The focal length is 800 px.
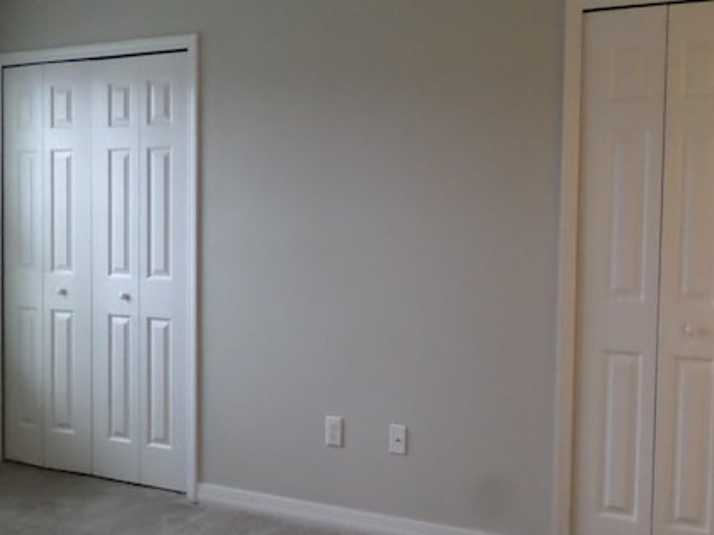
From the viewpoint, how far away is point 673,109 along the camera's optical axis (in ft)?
9.14

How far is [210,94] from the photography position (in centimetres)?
359

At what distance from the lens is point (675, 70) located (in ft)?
9.12

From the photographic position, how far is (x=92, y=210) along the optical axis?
391 cm

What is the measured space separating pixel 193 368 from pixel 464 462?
4.28 ft

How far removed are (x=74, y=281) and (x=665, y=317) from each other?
2.75m

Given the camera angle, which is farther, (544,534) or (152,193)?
(152,193)

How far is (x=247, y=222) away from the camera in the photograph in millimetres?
3536

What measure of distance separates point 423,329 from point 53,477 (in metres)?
2.06

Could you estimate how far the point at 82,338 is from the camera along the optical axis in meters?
3.98

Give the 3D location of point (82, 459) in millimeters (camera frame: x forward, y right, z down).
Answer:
(3990, -1361, 952)

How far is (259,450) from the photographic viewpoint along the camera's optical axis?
11.6ft

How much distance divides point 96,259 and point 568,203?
7.48 feet

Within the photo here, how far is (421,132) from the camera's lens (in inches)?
125

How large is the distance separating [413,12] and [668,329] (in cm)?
155

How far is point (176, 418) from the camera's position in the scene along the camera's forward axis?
3.73 meters

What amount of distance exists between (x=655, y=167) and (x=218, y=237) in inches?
72.7

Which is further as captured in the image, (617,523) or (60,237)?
(60,237)

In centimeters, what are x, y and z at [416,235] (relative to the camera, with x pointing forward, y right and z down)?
(320, 24, -12)

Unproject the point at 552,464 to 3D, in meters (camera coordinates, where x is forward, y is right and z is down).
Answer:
(2.99, 0.73, 0.73)

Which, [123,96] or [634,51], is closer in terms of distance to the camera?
[634,51]
